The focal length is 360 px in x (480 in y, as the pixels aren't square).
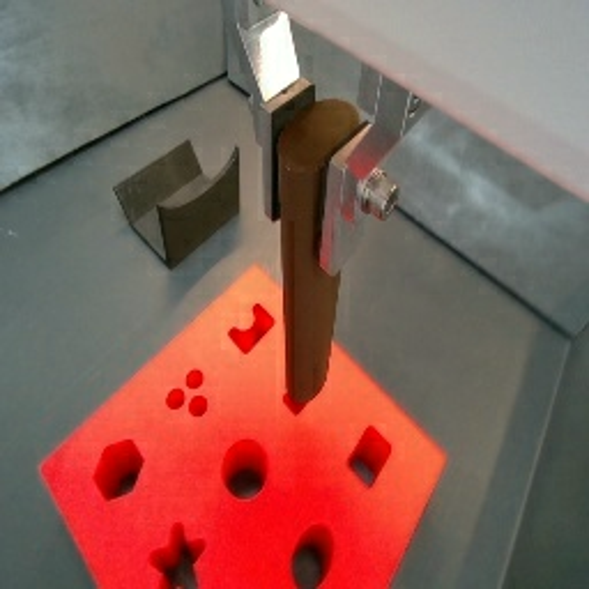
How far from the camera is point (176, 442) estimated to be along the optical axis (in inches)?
11.30

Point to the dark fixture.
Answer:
(180, 196)

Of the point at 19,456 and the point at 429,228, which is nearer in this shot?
the point at 19,456

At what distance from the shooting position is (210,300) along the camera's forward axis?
0.421m

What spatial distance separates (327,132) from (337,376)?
0.741ft

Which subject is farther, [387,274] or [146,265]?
[387,274]

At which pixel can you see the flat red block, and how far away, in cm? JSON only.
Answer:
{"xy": [231, 380], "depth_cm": 31.8}

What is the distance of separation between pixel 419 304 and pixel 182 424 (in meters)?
0.301

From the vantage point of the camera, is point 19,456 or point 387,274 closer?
point 19,456

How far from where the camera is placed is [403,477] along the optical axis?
290 millimetres

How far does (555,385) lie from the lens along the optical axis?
40.6cm

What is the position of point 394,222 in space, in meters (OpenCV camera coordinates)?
(0.154, -0.081, 0.519)

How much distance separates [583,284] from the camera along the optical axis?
431mm

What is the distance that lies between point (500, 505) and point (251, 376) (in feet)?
0.822

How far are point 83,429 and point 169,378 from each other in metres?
0.071

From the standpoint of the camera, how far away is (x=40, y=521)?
295 millimetres

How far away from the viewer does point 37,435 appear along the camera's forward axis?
1.076ft

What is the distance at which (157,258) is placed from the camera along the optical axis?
0.445 meters

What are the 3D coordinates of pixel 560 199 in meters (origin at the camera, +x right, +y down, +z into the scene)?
(0.336, -0.091, 0.440)
